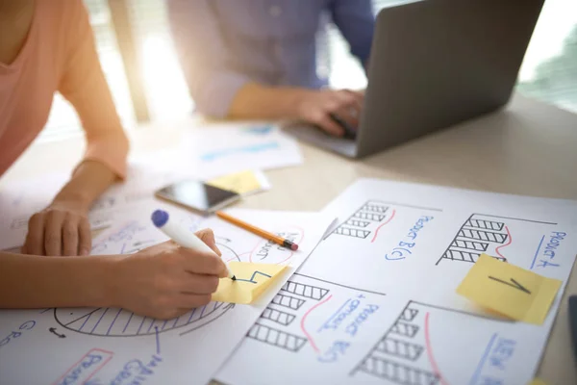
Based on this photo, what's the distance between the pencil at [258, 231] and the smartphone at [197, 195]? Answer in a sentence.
In the real scene, the pencil at [258, 231] and the smartphone at [197, 195] are separated by 12.3 centimetres, point to point.
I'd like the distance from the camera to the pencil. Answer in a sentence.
From the viewpoint of this photo, the pencil is 72.0 centimetres away.
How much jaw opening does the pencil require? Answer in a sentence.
Side to side, the width of the pencil is about 0.7 centimetres.
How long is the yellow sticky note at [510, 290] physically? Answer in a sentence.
Judging from the image, the yellow sticky note at [510, 290] is about 7.7 centimetres long.
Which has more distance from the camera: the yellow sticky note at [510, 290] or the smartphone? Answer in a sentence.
In terms of distance to the camera, between the smartphone and the yellow sticky note at [510, 290] the larger belongs to the smartphone.
